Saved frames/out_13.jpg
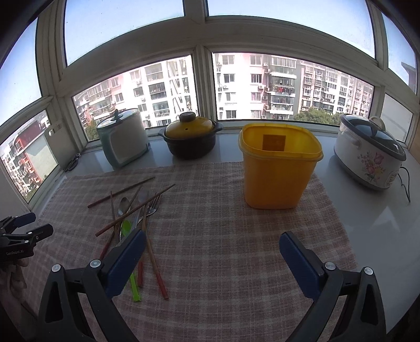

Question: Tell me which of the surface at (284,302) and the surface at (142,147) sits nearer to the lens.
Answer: The surface at (284,302)

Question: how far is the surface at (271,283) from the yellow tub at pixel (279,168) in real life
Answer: 180 mm

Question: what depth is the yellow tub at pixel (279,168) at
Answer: 231 mm

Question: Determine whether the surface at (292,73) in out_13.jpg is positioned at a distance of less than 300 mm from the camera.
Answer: No

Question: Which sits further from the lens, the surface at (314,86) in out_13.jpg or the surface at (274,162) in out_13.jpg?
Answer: The surface at (314,86) in out_13.jpg

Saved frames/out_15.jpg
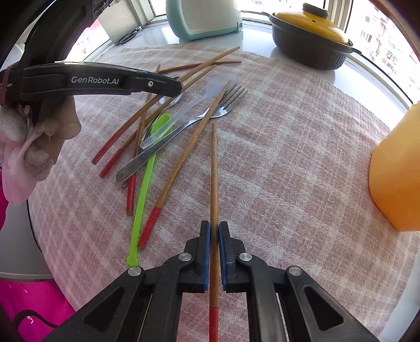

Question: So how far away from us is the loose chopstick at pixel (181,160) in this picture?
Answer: 159 mm

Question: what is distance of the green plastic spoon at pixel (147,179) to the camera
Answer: 159 mm

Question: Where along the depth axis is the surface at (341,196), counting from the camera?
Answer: 129 mm

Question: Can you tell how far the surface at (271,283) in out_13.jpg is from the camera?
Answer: 205 mm

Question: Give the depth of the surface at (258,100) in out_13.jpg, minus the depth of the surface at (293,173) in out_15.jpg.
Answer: 414 mm

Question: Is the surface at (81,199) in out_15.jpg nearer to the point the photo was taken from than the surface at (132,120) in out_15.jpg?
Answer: No

